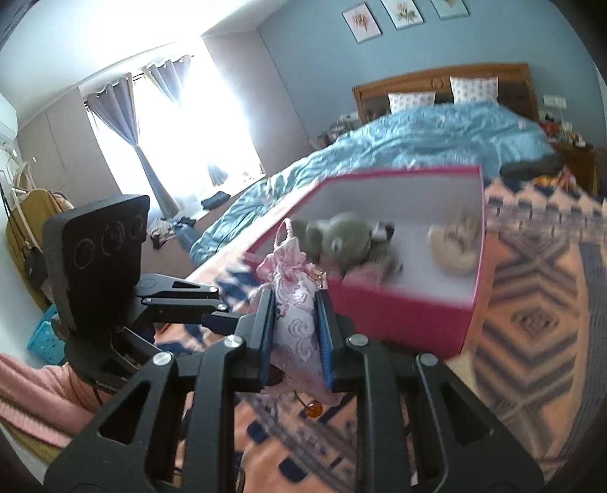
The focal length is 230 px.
Give me the depth of the spot at (x=375, y=122). In meters, please.
1.63

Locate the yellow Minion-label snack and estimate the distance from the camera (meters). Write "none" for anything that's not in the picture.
none

Give a pixel on a pink box, and its distance along the optical axis in meters. Write "none" for anything that's not in the picture.
(x=414, y=311), 0.16 metres

